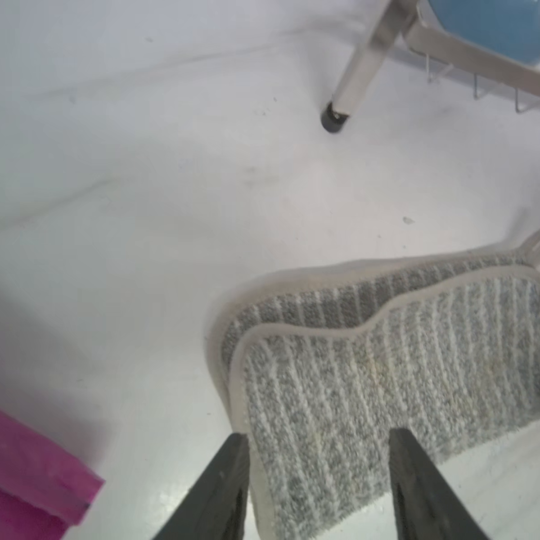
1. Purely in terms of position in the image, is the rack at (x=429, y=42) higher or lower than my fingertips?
Higher
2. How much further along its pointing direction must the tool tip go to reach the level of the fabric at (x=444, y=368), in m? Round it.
0.09 m
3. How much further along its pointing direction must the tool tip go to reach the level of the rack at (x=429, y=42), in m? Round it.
0.10 m
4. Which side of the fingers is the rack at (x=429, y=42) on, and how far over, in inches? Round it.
2 in right
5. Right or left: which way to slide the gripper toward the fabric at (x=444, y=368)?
Right
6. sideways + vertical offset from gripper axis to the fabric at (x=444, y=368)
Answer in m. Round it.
0.10 m right, then 0.06 m down
